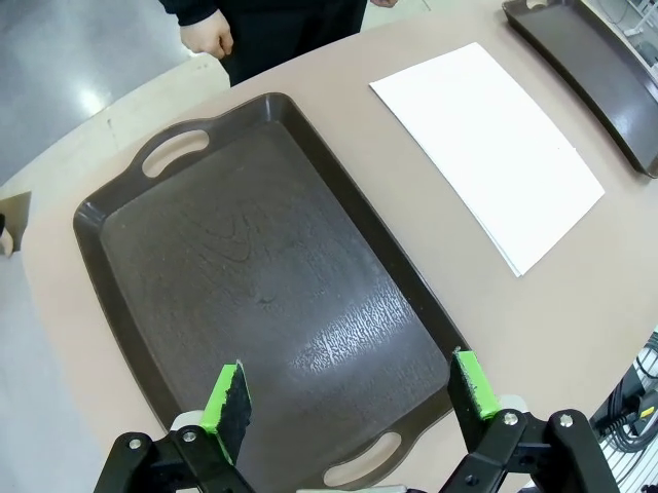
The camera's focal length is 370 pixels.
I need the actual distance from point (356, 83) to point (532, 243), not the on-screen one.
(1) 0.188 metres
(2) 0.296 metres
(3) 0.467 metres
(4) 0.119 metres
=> 2
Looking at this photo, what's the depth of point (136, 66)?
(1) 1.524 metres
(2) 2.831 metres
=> 1
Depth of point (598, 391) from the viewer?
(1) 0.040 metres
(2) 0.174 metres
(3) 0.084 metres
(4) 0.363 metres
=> 4
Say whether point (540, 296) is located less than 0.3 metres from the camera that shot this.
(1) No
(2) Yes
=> 1
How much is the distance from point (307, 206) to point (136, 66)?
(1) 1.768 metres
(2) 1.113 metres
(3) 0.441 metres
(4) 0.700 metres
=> 1
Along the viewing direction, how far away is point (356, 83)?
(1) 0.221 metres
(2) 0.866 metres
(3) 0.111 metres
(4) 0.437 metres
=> 4
